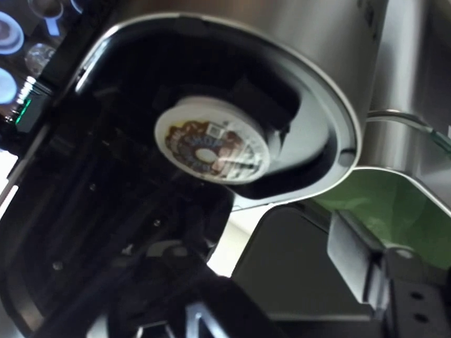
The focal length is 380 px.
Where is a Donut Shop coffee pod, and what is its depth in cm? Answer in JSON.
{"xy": [210, 139], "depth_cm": 15.6}
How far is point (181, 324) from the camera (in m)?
0.11
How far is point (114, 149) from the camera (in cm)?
20.2
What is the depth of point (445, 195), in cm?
28.9
